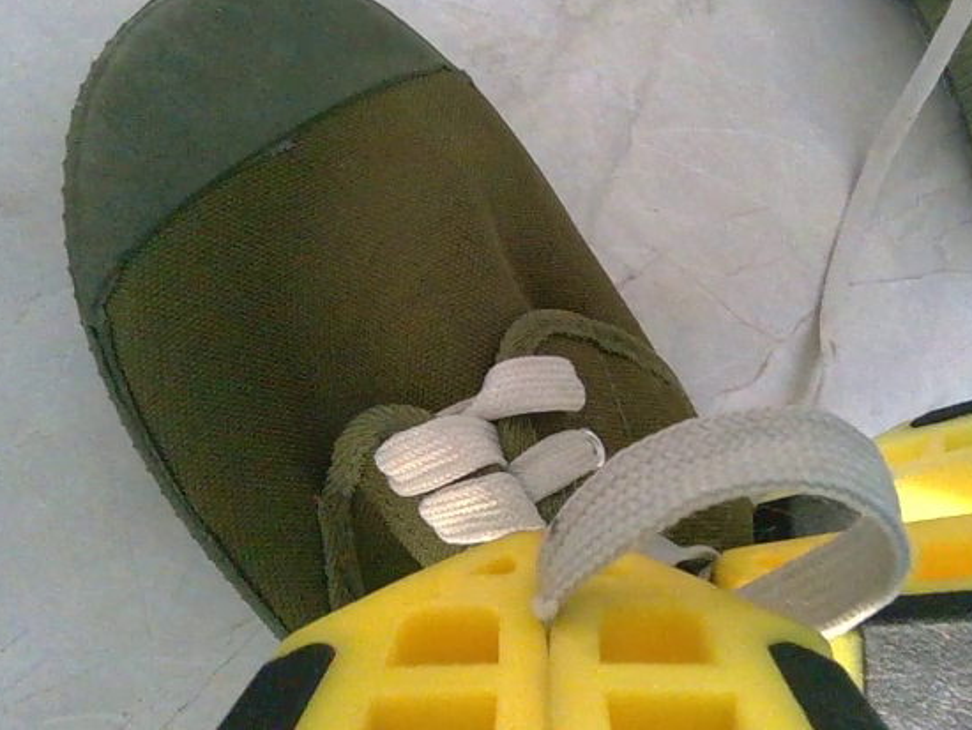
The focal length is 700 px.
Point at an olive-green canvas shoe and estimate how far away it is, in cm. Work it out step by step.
Pixel: (317, 235)
Endpoints: (118, 405), (518, 142)
Size in the image = sqrt((518 - 118)**2 + (405 - 142)**2) = 479 px
Physical size ~ 9.4 cm
Distance from the camera = focal length * physical size / size in the image = 700 * 9.4 / 479 = 13.7 cm
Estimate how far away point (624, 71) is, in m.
0.218
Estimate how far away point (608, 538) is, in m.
0.063
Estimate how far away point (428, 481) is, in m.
0.112
